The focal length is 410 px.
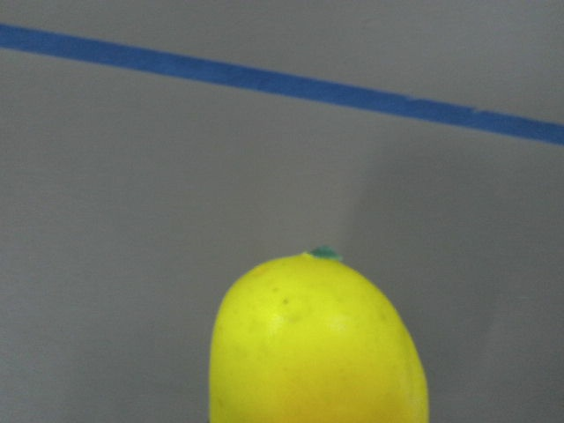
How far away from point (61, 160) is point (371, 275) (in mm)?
158

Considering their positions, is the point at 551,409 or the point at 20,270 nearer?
the point at 20,270

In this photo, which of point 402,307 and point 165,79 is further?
point 402,307

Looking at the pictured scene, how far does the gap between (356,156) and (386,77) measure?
0.129ft

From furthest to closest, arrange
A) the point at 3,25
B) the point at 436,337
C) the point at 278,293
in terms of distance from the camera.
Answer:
the point at 436,337
the point at 3,25
the point at 278,293

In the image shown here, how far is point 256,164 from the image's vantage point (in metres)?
0.195

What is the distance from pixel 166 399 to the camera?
20.6 cm

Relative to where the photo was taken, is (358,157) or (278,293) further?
(358,157)

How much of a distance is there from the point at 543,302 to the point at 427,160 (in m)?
0.100

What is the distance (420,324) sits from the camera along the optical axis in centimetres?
21.1

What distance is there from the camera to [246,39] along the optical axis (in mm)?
187

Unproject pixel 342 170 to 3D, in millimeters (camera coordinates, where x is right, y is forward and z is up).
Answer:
(29, 198, 21)

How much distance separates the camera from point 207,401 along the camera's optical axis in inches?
8.18

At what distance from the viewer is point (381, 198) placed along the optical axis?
0.201 metres

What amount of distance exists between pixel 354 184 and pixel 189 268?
9.0cm

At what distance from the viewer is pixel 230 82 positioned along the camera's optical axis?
7.45 inches

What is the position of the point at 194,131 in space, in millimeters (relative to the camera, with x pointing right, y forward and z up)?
(-41, 191, 38)

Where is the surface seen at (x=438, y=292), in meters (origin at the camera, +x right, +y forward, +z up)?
(0.080, 0.210, -0.041)

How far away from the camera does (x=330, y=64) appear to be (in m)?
0.192

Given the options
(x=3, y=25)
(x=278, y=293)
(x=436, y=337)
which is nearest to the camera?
(x=278, y=293)

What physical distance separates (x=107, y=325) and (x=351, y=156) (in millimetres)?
144

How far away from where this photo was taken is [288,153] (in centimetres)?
19.5

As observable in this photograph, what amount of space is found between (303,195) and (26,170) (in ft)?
0.423
